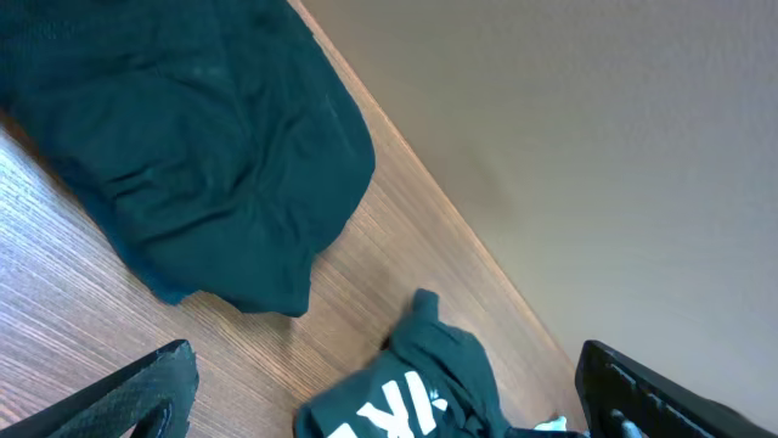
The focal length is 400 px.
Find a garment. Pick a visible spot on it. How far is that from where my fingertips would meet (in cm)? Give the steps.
Where the fingertips would meet: at (385, 359), depth ≈ 9.5 cm
Garment: at (176, 97), depth ≈ 29.2 cm
Forward = object depth - fingertip depth = 29.2 - 9.5 = 19.7 cm
Right of the fingertips ≈ -15.7 cm
Down from the fingertips ≈ -12.5 cm
Distance = √(forward² + right² + down²) = √(19.7² + (-15.7)² + (-12.5)²) = 28.1 cm
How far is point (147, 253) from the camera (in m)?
0.29
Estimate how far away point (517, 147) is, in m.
0.53
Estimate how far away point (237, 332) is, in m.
0.40
